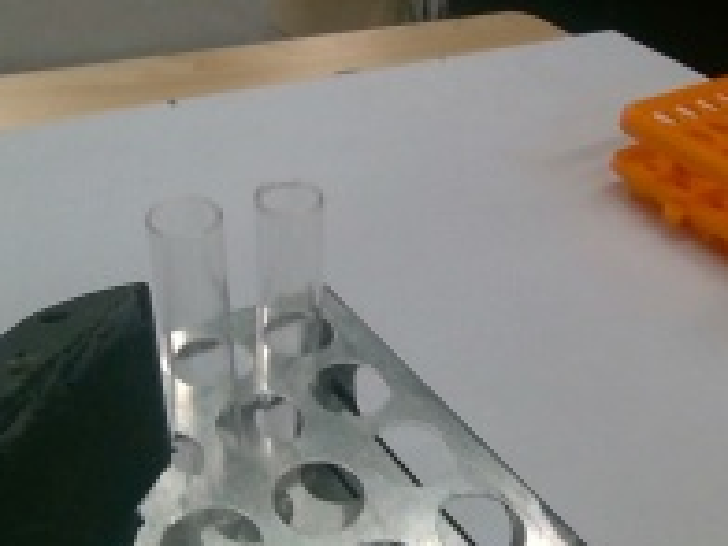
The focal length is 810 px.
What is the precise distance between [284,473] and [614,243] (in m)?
0.28

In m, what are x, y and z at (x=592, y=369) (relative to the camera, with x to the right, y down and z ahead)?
(0.093, 0.039, 0.318)

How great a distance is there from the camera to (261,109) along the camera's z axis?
46.8 centimetres

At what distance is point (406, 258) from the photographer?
14.41 inches

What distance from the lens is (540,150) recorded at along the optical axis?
18.51 inches

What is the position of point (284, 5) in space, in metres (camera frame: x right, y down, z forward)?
(-0.201, -0.704, 2.193)

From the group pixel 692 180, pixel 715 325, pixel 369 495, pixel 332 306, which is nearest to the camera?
pixel 369 495

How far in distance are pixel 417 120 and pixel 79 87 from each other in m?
0.20

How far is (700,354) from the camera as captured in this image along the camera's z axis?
33.2 centimetres

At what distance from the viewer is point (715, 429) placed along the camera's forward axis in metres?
0.30

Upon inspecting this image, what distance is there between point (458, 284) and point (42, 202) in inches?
7.19

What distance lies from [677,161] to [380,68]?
215 millimetres

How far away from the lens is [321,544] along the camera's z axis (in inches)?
6.11

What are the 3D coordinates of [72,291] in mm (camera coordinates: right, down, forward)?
(-109, 7, 325)

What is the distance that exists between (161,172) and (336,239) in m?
0.09

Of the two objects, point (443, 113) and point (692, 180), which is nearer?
point (692, 180)

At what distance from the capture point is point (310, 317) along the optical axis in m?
0.20

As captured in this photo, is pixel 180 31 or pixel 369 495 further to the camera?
pixel 180 31

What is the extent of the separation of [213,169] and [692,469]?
262 mm

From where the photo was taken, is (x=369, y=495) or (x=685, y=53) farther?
(x=685, y=53)

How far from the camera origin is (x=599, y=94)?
55.1 centimetres

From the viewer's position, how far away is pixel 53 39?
188.2cm

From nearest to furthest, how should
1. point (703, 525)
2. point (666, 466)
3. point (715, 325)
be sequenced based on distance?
point (703, 525), point (666, 466), point (715, 325)
